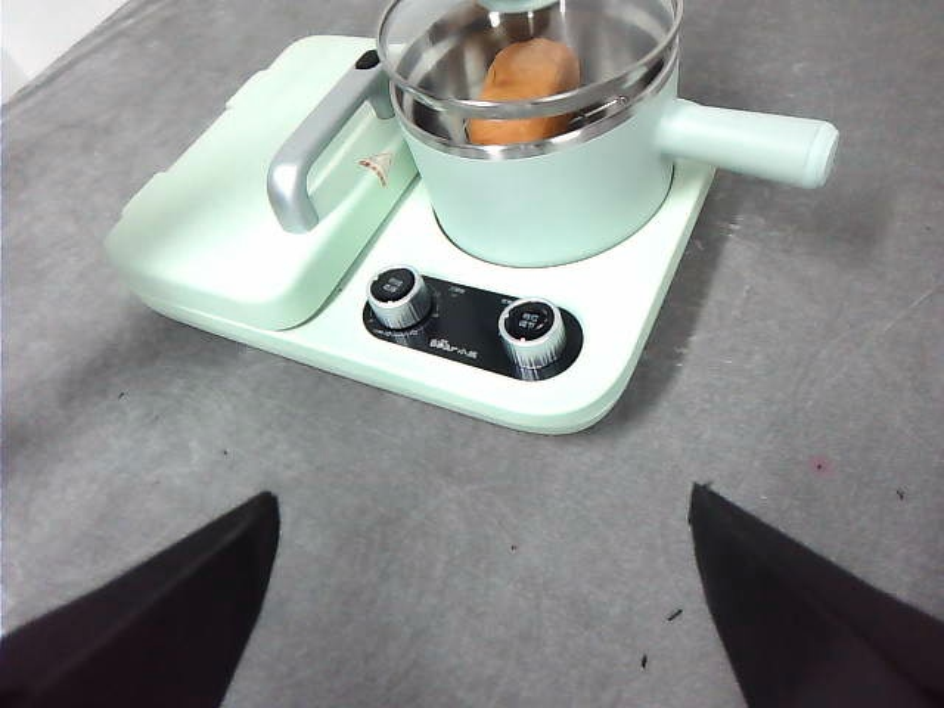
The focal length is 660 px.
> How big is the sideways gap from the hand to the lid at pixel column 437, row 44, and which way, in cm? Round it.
3 to the left
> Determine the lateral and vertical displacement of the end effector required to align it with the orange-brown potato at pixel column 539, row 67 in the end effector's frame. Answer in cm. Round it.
3 to the right / 9 up
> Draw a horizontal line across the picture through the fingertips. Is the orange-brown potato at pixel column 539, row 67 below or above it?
above
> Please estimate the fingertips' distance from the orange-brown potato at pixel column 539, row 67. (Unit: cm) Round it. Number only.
30
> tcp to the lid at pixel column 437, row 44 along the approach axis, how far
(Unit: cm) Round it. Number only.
32
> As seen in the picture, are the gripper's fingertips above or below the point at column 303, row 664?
above
